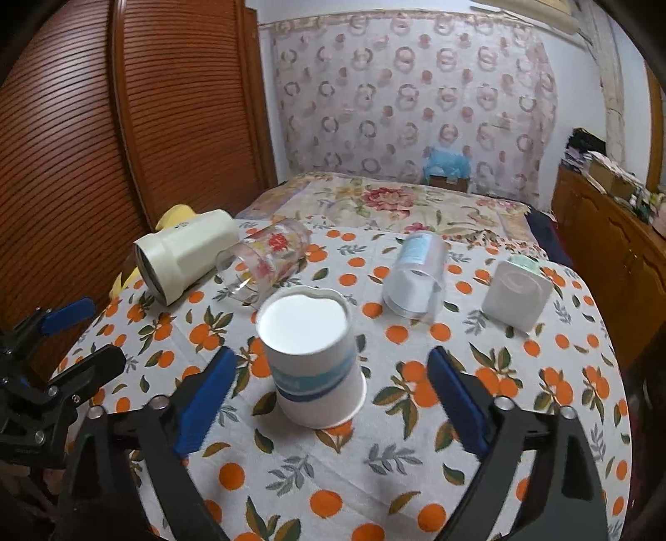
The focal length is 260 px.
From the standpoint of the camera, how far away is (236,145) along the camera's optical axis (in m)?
1.072

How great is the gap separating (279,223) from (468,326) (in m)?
0.239

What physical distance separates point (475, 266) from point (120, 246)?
3.253 feet

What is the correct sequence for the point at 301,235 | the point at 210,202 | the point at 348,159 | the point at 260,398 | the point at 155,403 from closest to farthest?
the point at 155,403 → the point at 260,398 → the point at 301,235 → the point at 210,202 → the point at 348,159

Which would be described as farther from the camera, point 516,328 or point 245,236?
point 245,236

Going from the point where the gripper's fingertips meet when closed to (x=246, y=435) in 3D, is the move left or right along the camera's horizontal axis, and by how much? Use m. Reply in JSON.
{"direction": "left", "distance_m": 0.065}

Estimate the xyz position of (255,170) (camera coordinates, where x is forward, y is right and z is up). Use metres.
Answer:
(1.254, -0.412, 0.597)

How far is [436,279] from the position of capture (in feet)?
0.677

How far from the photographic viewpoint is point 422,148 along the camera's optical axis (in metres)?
1.753

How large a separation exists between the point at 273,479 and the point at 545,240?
48.37 inches

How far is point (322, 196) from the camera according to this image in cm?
120.2

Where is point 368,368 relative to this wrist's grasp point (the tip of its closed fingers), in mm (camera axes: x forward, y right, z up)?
(72, 29, -36)

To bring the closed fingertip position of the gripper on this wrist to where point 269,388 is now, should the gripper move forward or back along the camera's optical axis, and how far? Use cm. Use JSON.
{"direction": "forward", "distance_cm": 6.4}

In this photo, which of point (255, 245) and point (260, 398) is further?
point (255, 245)

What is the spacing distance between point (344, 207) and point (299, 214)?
218 mm

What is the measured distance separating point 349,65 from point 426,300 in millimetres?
2112

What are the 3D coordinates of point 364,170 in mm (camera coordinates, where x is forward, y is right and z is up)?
(2043, 277, 941)

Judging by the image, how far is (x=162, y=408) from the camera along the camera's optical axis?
60 millimetres

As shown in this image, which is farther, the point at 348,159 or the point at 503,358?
the point at 348,159

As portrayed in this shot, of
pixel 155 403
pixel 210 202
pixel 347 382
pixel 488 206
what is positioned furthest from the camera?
pixel 488 206

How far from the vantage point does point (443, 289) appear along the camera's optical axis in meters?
0.269

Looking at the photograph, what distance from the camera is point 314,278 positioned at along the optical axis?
30.1 centimetres

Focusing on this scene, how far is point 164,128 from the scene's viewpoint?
67.4 centimetres

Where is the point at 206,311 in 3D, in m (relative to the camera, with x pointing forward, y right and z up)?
(0.269, -0.143, -0.036)

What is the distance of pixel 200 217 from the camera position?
0.304 meters

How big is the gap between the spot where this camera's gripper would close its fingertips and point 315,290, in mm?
43

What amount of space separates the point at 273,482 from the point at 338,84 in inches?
89.58
